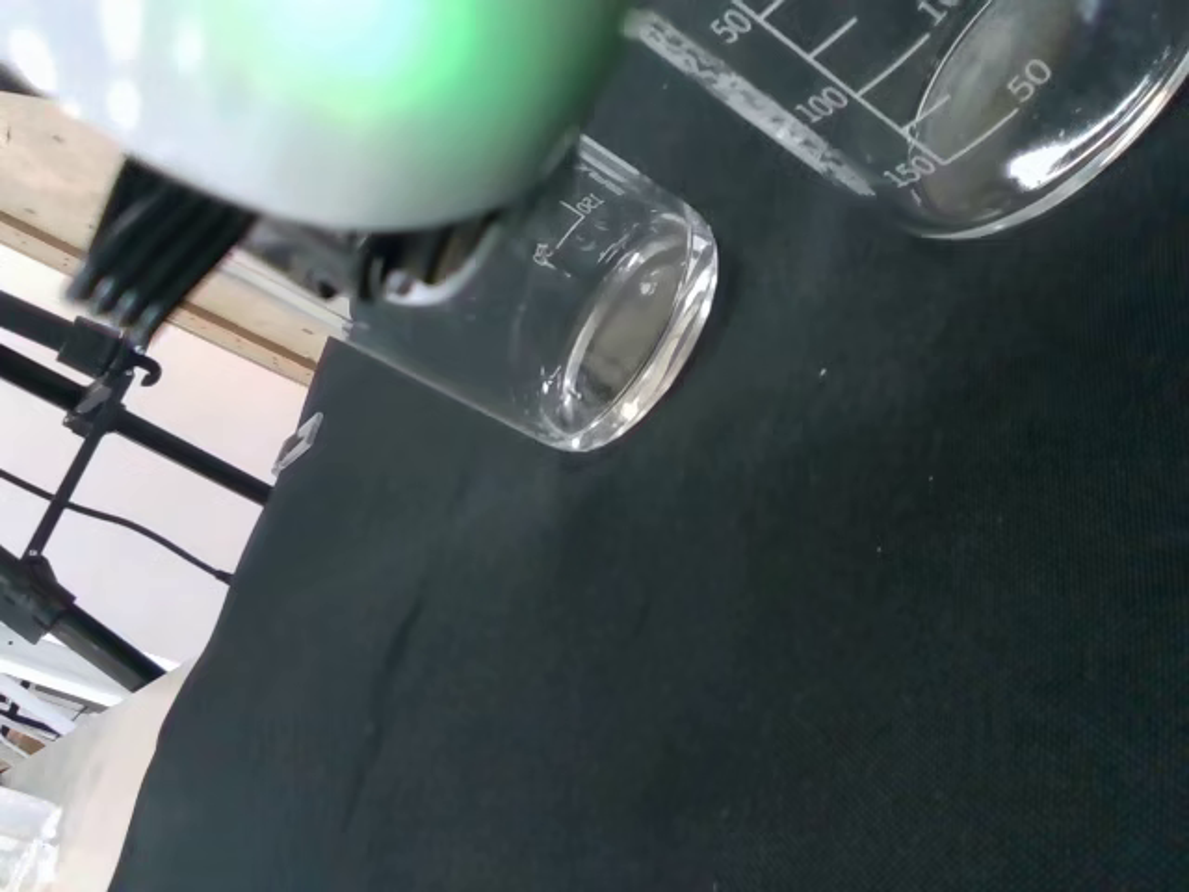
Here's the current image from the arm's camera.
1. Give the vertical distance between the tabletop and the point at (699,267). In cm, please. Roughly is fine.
It's 0 centimeters up.
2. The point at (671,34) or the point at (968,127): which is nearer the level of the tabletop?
The point at (968,127) is lower.
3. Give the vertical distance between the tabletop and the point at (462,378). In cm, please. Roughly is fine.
It's 3 centimeters up.
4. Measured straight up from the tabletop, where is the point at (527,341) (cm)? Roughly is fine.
Its height is 2 centimeters.
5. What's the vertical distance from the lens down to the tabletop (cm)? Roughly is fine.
It's 10 centimeters up.
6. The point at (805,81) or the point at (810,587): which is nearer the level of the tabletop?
It's the point at (810,587).
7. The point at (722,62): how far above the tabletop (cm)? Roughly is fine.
Its height is 5 centimeters.
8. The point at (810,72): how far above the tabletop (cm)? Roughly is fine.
Its height is 4 centimeters.
